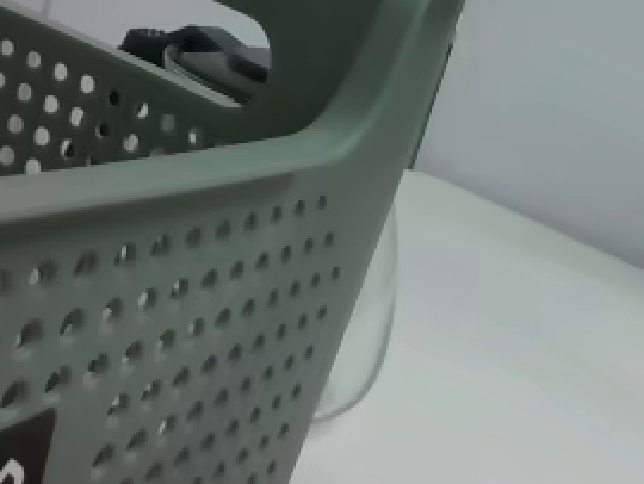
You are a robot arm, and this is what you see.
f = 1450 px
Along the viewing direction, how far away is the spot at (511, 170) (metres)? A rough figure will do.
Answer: 0.92 metres
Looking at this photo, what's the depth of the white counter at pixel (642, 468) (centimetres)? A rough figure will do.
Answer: 59 centimetres
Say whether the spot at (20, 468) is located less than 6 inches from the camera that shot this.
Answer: nope
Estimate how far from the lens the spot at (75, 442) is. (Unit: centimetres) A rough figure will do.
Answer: 25 centimetres
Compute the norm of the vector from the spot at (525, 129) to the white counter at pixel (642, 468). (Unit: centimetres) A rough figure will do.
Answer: 36 centimetres
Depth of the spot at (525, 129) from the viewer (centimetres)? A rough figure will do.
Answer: 91 centimetres
